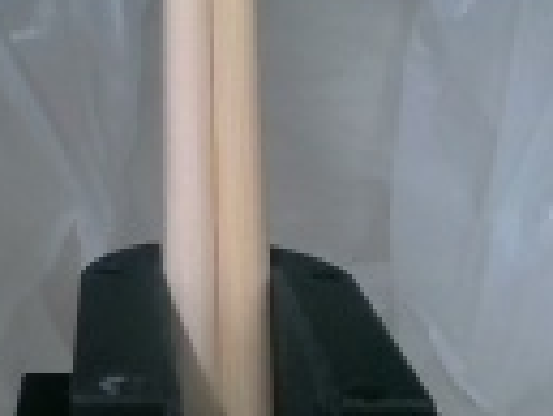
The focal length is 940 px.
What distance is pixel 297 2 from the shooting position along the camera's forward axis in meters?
0.26

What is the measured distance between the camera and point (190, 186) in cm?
10.1

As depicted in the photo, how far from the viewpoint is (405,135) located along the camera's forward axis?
299 mm

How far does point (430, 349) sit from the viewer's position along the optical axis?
33.9cm

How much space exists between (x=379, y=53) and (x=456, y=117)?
0.03 metres

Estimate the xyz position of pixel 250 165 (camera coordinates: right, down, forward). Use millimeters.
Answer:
(-3, -5, 104)

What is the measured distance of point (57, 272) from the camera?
0.879 ft

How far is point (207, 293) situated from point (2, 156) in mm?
146

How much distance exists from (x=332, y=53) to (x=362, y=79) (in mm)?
16

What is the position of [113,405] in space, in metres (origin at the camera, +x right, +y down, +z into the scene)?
(-0.013, 0.016, 0.073)

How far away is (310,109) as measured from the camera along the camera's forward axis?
317mm

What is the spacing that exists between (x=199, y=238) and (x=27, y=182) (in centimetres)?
15.4

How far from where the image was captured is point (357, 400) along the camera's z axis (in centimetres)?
7.5

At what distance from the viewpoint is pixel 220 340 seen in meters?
0.10
